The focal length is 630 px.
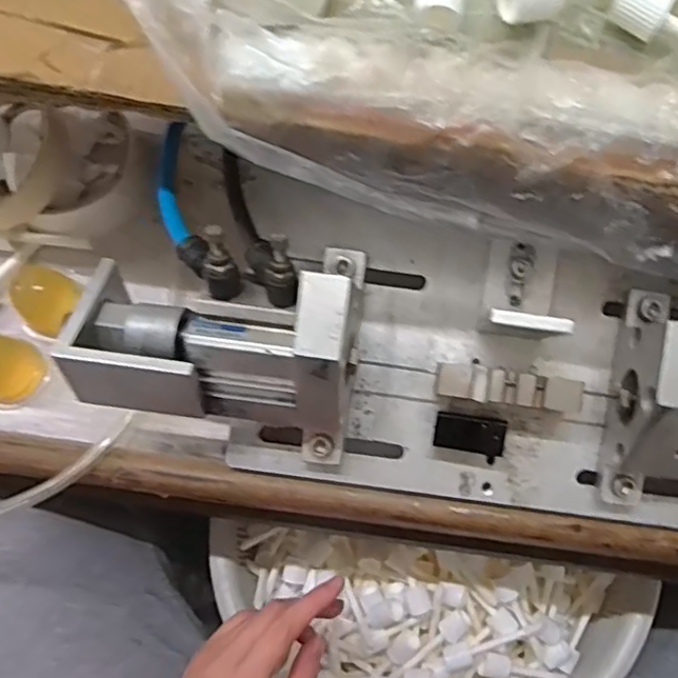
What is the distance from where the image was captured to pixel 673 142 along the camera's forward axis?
227mm

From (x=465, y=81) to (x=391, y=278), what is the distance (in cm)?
11.9

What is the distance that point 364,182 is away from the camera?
0.256 metres

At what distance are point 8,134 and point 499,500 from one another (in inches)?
13.69

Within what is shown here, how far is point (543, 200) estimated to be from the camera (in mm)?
234

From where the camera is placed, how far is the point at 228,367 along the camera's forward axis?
294 millimetres

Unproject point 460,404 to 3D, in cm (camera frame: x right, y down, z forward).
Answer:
(6.6, 3.6, 33.2)

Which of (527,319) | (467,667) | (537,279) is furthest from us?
(467,667)

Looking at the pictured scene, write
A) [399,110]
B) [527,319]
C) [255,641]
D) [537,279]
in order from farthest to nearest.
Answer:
1. [255,641]
2. [537,279]
3. [527,319]
4. [399,110]

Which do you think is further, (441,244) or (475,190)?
(441,244)

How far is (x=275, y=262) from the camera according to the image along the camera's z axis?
27.4 cm

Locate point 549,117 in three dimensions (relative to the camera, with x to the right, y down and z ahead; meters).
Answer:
(0.076, -0.079, 0.228)

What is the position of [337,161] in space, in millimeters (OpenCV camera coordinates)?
(1, -68, 256)

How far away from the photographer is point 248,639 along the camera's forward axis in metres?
0.364

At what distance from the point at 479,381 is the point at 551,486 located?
0.076 metres

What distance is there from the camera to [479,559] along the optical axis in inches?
17.95

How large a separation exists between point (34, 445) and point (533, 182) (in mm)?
298

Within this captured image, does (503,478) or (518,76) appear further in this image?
(503,478)

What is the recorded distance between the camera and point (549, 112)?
0.228 m

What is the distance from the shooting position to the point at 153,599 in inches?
17.47

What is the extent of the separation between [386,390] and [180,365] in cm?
10.7

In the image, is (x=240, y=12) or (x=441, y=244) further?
(x=441, y=244)

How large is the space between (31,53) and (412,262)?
18.5 cm
